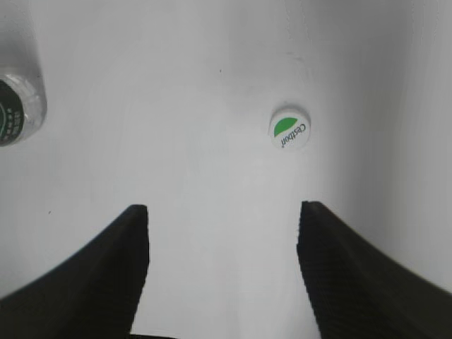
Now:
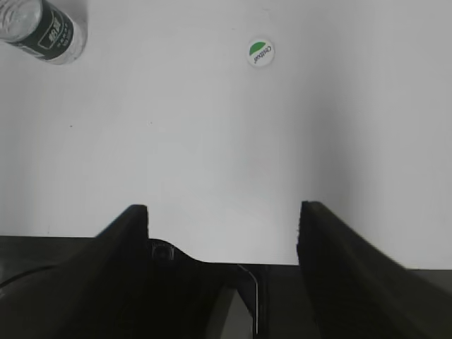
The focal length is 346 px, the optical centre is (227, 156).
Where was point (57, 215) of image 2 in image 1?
hidden
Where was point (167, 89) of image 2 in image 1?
[162, 173]
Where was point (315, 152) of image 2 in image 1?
hidden
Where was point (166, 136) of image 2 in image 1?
[166, 231]
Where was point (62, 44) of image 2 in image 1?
[10, 134]
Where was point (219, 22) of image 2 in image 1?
[228, 84]
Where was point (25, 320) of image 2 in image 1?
on the gripper
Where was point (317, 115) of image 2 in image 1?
[368, 219]
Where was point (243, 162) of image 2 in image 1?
[265, 269]
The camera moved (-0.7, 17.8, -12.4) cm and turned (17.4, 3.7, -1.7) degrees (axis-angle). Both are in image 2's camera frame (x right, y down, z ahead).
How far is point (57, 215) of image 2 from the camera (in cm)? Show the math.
In image 1: hidden, so can't triangulate
Depth by eye ≈ 40.9 cm
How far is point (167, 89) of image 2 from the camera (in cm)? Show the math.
In image 1: (162, 173)
Lens distortion: small
With the camera's turn undone = (162, 173) rotated by (-17.4, -3.7, 1.7) degrees = (131, 282)
Shift in y = 282 - 89 = 193 px
Pixels from centre = 282 - 156 = 126 px
Depth = (focal length · move down - pixels from centre · move ahead) / shift = (346 · 17.8 - 126 · (-12.4)) / 193 = (6158.8 - (-1562.4)) / 193 = 7721.2 / 193 = 40.0 cm
